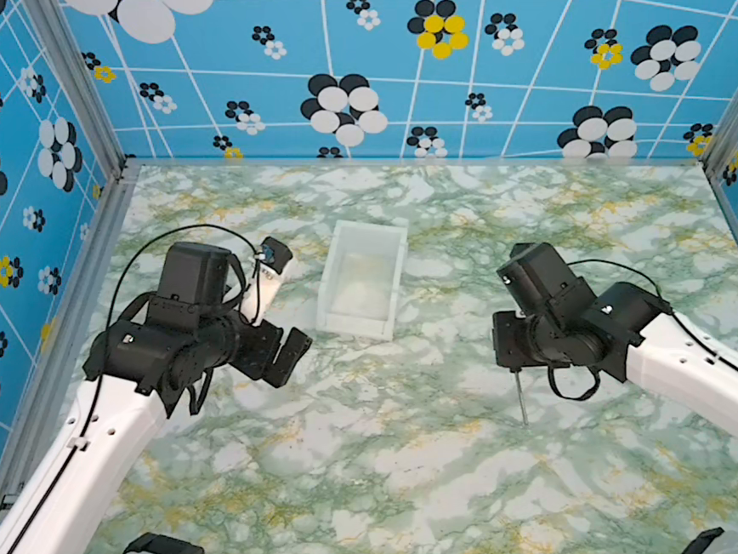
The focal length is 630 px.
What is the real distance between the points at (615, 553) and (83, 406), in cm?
67.3
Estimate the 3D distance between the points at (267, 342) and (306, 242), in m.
0.434
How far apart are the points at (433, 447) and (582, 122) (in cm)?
67.5
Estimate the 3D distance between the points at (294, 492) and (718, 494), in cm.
56.7
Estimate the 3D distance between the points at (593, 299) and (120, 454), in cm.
45.7
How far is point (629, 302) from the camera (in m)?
0.581
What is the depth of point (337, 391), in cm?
93.1
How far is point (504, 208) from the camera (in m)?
1.158
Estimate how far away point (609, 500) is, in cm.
83.2
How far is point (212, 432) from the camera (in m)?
0.896
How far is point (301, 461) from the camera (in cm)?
86.8
